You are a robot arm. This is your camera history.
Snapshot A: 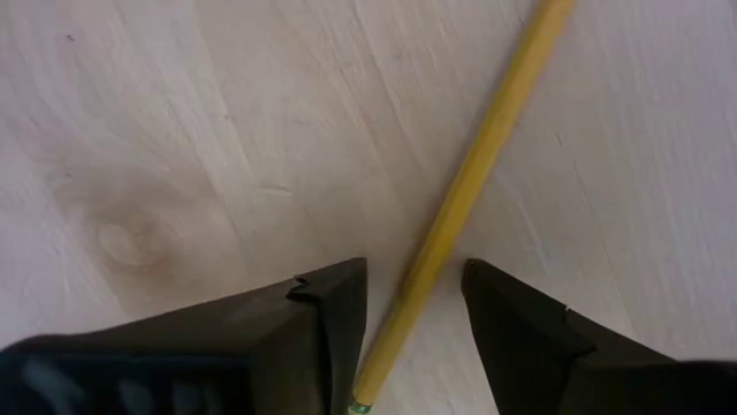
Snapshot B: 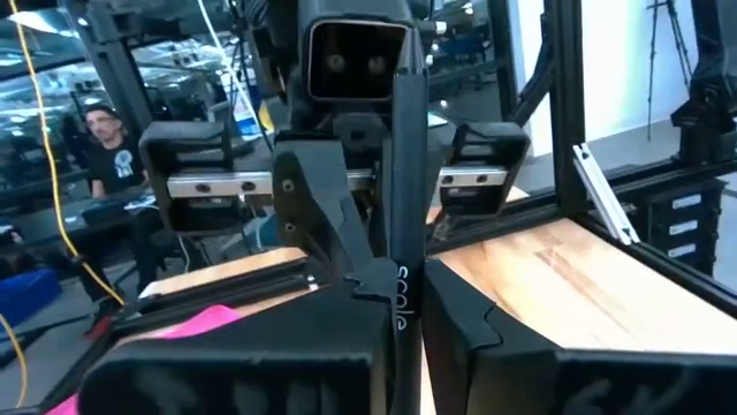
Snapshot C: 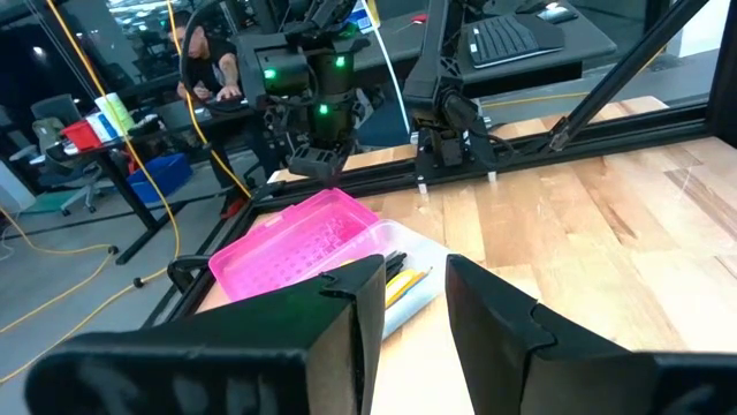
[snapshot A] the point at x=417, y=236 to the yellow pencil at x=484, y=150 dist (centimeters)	2.8
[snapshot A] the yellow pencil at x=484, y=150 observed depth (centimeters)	9.3
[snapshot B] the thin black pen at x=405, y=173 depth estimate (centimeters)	9.8
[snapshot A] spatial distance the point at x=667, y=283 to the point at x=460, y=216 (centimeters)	6.0
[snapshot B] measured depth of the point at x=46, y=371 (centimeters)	200.7
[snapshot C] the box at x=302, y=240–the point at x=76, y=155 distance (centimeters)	214.6
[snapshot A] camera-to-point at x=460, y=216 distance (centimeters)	9.6
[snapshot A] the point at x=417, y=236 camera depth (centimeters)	10.0
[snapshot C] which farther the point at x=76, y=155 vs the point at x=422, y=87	point at x=76, y=155
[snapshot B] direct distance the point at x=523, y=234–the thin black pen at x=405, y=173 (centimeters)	51.8
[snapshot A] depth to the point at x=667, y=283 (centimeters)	10.0
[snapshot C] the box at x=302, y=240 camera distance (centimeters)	56.1
